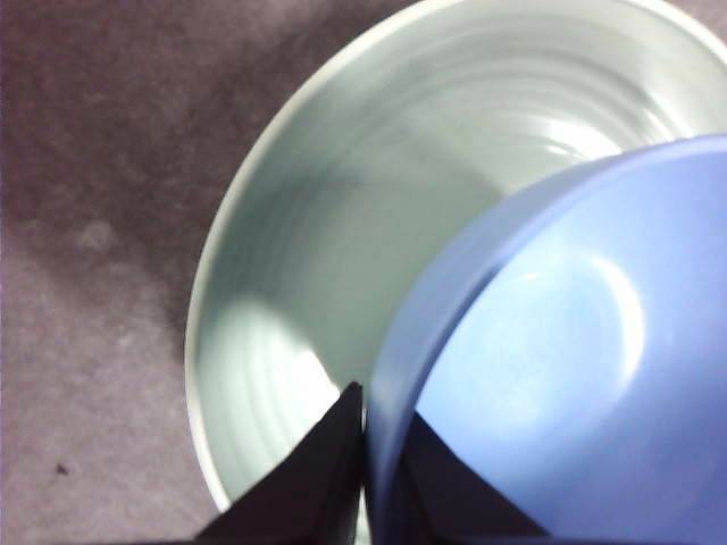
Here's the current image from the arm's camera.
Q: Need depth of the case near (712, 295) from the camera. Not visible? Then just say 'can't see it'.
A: can't see it
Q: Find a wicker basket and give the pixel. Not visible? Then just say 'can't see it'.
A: can't see it
